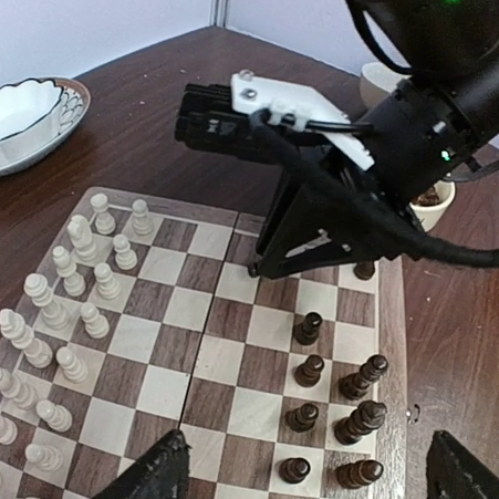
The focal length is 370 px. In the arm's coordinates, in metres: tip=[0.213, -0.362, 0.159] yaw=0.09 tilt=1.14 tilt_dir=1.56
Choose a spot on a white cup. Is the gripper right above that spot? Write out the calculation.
White cup: pixel (436, 210)
Where the gripper would land: (266, 489)
Error right in the picture ~ 0.148 m
Error up in the picture ~ 0.243 m
Picture right, in the arm's axes = (cos(yaw), sin(yaw)) = (cos(0.09), sin(0.09)) = (0.996, 0.090)
Picture up, in the arm's axes = (-sin(yaw), cos(yaw)) = (-0.090, 0.996)
Move = error right * picture right + error up * picture up = 0.148 * (0.996, 0.090) + 0.243 * (-0.090, 0.996) = (0.126, 0.255) m
Goal = tip + move = (0.213, -0.362) + (0.126, 0.255) = (0.339, -0.107) m
Distance to move = sqrt(0.126**2 + 0.255**2) = 0.284 m
Lined up (within 0.02 m)? 0.284 >= 0.02, so no
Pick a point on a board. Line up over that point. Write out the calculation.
Board: pixel (198, 356)
Where the gripper would land: (266, 489)
Error right in the picture ~ -0.048 m
Error up in the picture ~ 0.079 m
Picture right, in the arm's axes = (cos(yaw), sin(yaw)) = (cos(0.09), sin(0.09)) = (0.996, 0.090)
Picture up, in the arm's axes = (-sin(yaw), cos(yaw)) = (-0.090, 0.996)
Move = error right * picture right + error up * picture up = -0.048 * (0.996, 0.090) + 0.079 * (-0.090, 0.996) = (-0.055, 0.074) m
Goal = tip + move = (0.213, -0.362) + (-0.055, 0.074) = (0.158, -0.288) m
Distance to move = sqrt((-0.055)**2 + 0.074**2) = 0.092 m
Lined up before the move (within 0.02 m)? 0.092 >= 0.02, so no
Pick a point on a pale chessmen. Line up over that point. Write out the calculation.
Pale chessmen: pixel (75, 284)
Where the gripper would land: (266, 489)
Error right in the picture ~ -0.144 m
Error up in the picture ~ 0.111 m
Picture right, in the arm's axes = (cos(yaw), sin(yaw)) = (cos(0.09), sin(0.09)) = (0.996, 0.090)
Picture up, in the arm's axes = (-sin(yaw), cos(yaw)) = (-0.090, 0.996)
Move = error right * picture right + error up * picture up = -0.144 * (0.996, 0.090) + 0.111 * (-0.090, 0.996) = (-0.153, 0.098) m
Goal = tip + move = (0.213, -0.362) + (-0.153, 0.098) = (0.060, -0.264) m
Distance to move = sqrt((-0.153)**2 + 0.098**2) = 0.182 m
Lined up before the move (within 0.02 m)? 0.182 >= 0.02, so no
